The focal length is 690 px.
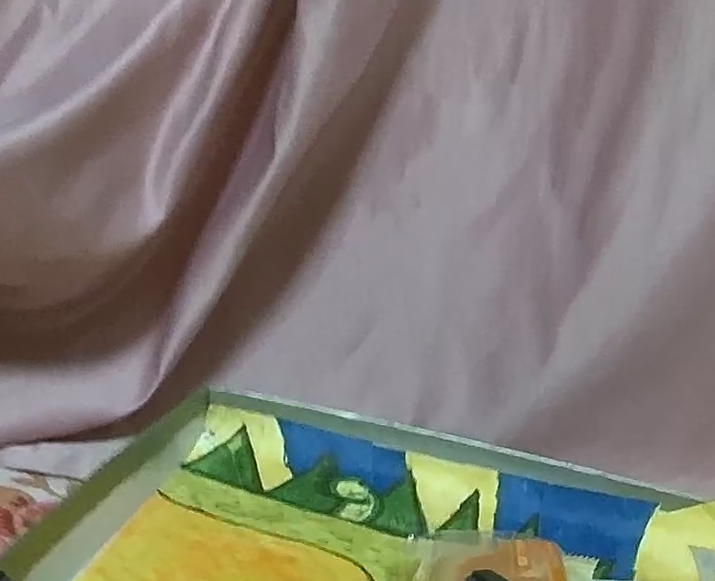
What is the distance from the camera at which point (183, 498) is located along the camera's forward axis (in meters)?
0.314

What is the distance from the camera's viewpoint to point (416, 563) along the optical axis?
300 mm

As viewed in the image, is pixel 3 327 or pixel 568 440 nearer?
pixel 3 327

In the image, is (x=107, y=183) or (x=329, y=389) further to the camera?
(x=329, y=389)

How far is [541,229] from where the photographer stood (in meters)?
0.454

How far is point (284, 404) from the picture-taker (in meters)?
0.378

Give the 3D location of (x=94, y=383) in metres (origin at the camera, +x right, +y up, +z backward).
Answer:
(-0.155, -0.053, -0.384)

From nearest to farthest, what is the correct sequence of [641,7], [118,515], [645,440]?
[118,515] → [641,7] → [645,440]

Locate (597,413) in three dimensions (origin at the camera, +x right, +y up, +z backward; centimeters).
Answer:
(17.1, -8.0, -45.8)

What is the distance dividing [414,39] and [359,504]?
32.3cm

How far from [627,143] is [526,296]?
0.126 m

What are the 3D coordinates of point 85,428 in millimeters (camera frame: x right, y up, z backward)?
(-158, -78, -372)

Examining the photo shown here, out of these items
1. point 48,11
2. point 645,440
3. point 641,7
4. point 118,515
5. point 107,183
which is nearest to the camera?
point 118,515

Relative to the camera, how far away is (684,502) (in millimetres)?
350

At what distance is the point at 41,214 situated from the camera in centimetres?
30.2

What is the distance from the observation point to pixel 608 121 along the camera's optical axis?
433mm

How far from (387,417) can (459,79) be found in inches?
9.67

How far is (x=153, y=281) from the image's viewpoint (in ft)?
1.255

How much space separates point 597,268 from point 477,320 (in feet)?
0.295

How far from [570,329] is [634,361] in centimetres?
5.3

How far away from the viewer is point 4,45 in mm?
372

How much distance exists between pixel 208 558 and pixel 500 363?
0.847 ft

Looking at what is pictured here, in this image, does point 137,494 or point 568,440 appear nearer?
point 137,494
